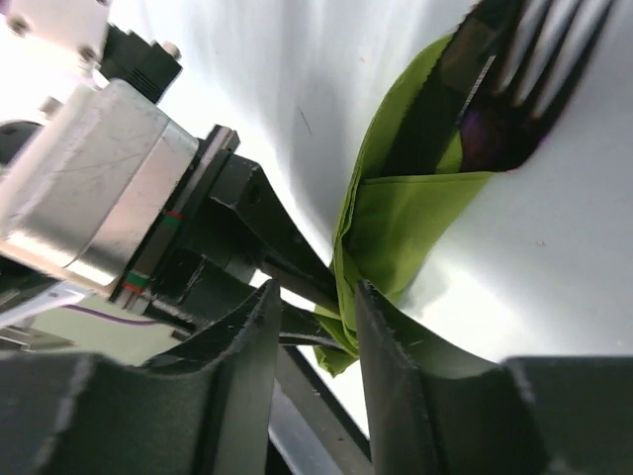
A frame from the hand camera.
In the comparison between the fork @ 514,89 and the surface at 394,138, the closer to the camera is the fork @ 514,89.
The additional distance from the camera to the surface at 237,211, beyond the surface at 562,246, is 0.03m.
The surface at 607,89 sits 0.09m from the camera.
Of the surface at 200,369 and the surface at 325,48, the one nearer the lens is the surface at 200,369.
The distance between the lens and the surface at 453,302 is 0.17m.
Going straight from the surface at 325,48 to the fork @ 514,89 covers 0.08m.
